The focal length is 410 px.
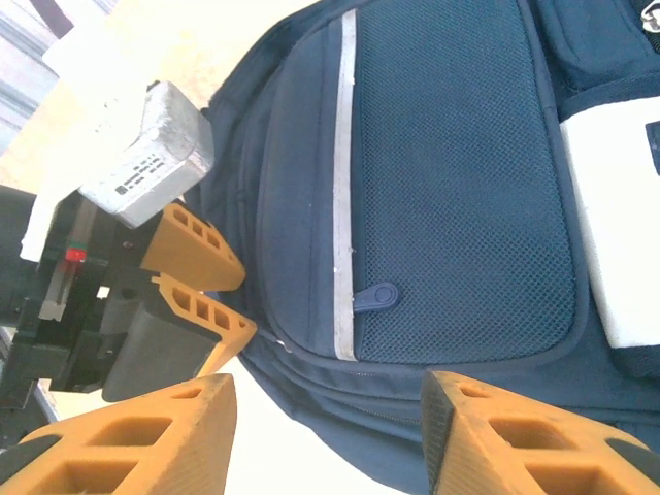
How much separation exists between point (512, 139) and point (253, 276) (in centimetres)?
15.8

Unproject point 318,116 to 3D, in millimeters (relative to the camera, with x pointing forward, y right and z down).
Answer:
(246, -6, -78)

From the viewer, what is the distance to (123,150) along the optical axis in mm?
130

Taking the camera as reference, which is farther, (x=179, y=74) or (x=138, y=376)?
(x=179, y=74)

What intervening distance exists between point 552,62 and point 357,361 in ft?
0.612

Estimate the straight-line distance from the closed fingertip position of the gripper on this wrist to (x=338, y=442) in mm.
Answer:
143

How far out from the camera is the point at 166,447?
2.42 inches

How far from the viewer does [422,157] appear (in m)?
0.211

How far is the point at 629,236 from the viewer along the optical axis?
17.4 centimetres

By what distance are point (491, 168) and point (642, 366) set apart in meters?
0.104

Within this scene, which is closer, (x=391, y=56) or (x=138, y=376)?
(x=138, y=376)

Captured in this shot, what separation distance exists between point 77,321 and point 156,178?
71mm

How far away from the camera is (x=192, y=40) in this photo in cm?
45.0

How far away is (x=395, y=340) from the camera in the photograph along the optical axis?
18.5cm

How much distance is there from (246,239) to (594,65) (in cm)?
20.5

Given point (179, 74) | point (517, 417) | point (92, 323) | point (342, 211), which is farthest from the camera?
point (179, 74)

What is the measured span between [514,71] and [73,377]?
0.842ft

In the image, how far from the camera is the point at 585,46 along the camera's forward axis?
0.203 metres

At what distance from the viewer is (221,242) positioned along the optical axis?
0.780 ft

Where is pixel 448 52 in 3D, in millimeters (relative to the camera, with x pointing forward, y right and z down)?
(231, 69, -110)

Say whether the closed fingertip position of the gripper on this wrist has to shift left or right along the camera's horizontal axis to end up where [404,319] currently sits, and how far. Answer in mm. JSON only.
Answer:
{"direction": "right", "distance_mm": 35}

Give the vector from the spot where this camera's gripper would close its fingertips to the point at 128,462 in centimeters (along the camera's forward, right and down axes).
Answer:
(-3.5, -3.0, -0.2)

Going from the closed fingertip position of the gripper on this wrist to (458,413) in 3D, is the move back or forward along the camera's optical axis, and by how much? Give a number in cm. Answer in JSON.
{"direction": "back", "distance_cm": 2.2}

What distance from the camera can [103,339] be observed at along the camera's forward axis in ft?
0.536

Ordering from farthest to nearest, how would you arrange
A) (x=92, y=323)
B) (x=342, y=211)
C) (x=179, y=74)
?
(x=179, y=74)
(x=342, y=211)
(x=92, y=323)

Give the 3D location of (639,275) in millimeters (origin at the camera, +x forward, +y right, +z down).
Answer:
(168, 131, 13)

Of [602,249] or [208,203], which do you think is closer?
[602,249]
